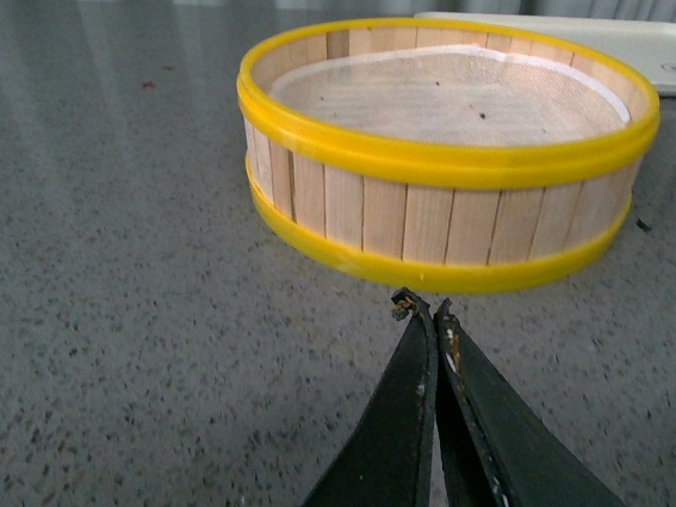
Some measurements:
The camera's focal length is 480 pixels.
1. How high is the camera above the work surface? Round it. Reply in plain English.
The camera is 0.14 metres above the work surface.
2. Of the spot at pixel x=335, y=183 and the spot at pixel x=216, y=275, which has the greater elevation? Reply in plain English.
Of the spot at pixel x=335, y=183 and the spot at pixel x=216, y=275, the spot at pixel x=335, y=183 is higher.
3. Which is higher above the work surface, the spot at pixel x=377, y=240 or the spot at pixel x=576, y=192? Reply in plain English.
Of the spot at pixel x=377, y=240 and the spot at pixel x=576, y=192, the spot at pixel x=576, y=192 is higher.
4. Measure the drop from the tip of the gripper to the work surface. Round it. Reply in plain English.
To bring its tips level with the work surface, the hand must descend 0.06 metres.
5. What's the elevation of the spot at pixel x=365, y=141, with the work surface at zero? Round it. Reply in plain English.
Measured up from the work surface, the spot at pixel x=365, y=141 is at 0.06 metres.
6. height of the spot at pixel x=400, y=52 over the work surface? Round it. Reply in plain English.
The spot at pixel x=400, y=52 is 0.04 metres above the work surface.
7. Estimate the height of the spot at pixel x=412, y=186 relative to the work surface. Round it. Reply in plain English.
Relative to the work surface, the height of the spot at pixel x=412, y=186 is 0.05 metres.
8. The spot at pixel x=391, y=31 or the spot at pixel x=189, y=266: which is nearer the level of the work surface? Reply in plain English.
The one that's lower is the spot at pixel x=189, y=266.
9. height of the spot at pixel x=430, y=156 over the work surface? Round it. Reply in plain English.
Measured up from the work surface, the spot at pixel x=430, y=156 is at 0.06 metres.
